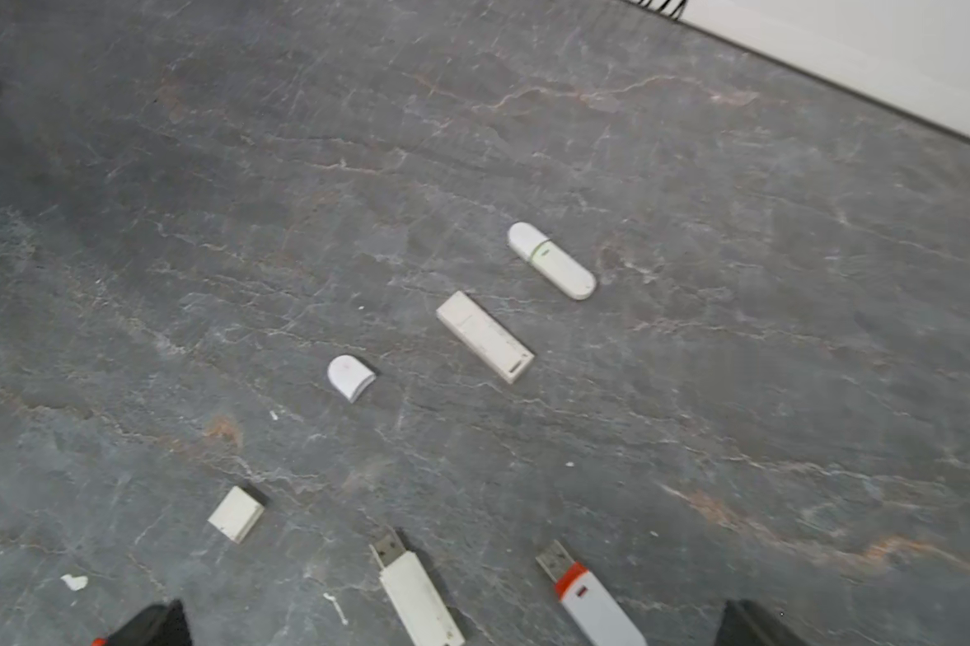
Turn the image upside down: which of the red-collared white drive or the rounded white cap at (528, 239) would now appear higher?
the red-collared white drive
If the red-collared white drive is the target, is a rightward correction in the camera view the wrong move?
no
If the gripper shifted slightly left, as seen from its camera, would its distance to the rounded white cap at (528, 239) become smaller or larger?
larger
